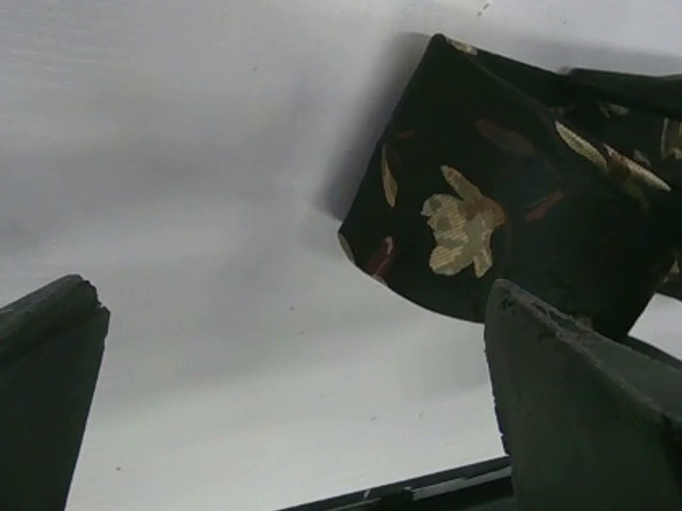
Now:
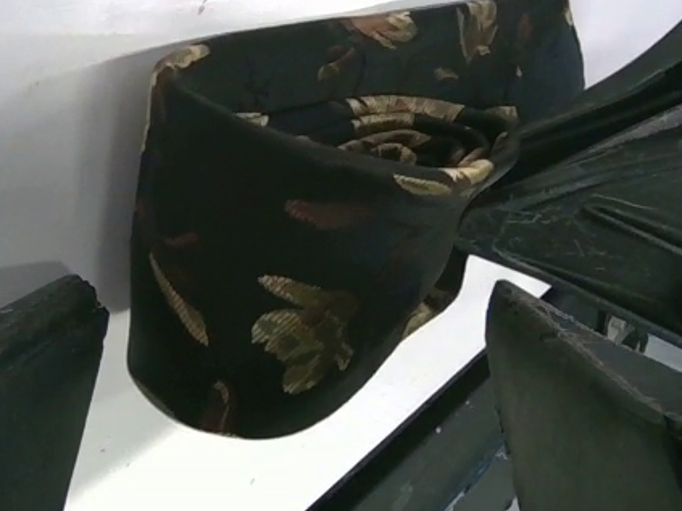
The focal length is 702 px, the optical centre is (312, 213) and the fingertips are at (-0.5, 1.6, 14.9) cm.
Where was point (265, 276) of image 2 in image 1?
[445, 166]
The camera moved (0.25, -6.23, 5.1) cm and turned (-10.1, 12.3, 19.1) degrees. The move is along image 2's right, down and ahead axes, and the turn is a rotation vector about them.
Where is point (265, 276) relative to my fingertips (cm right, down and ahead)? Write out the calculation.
Match in image 1: (445, 166)
Lens distortion: small
With the camera's turn undone = (445, 166) rotated by (10.1, -12.3, -19.1) degrees = (253, 25)
Parallax in y = 25 - 276 = -251 px
Pixels from centre = 25 - 213 = -188 px
Depth = (focal length · move down - pixels from centre · move ahead) / parallax = (702 · (-6.23) - (-188) · 5.1) / (-251) = (-4373.46 - (-958.8)) / (-251) = -3414.66 / (-251) = 13.6 cm
Right of the camera = (x - centre x) · depth / focal length = (265 - 312) · 13.6 / 702 = -0.9 cm
Down from the camera = (y - centre y) · depth / focal length = (276 - 213) · 13.6 / 702 = 1.2 cm
From the fingertips = (right, down, depth) - fingertips = (-0.9, 1.2, 13.6) - (-0.5, 1.6, 14.9) = (-0.4, -0.4, -1.3) cm
Would the fingertips close on that exact spot? maybe
